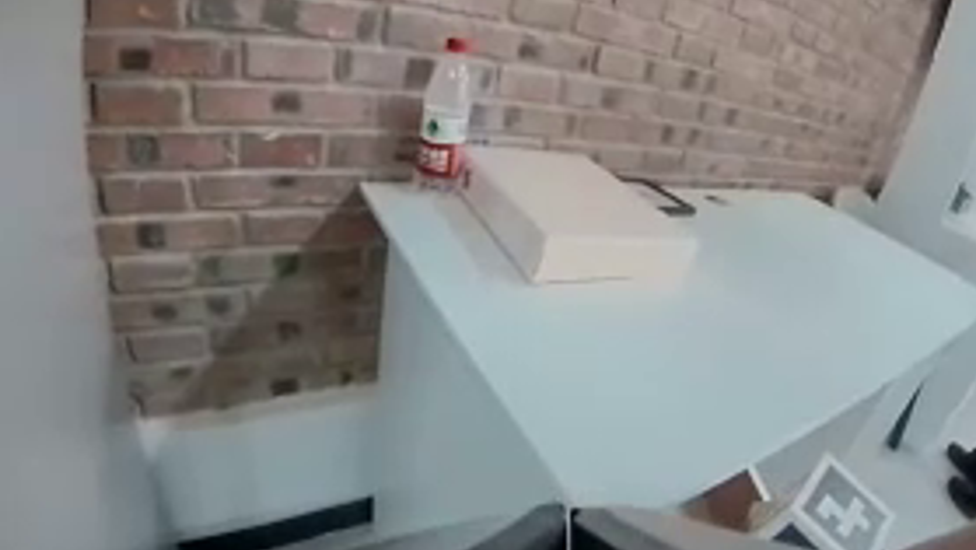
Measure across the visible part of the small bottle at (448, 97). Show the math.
Actual span ≈ 21.2 cm
Opposite edges: (437, 188), (456, 39)
Span in pixels = √((456 − 437)² + (188 − 39)²) = 150 px
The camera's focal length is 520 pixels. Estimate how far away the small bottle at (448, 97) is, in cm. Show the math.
Depth = focal length × actual span / span in pixels = 520 × 21.2 / 150 = 73.5 cm
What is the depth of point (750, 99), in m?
1.18
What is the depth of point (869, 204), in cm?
163.0
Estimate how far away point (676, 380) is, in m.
0.50
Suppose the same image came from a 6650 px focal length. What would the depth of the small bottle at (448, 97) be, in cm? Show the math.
Depth = focal length × actual span / span in pixels = 6650 × 21.2 / 150 = 939.9 cm
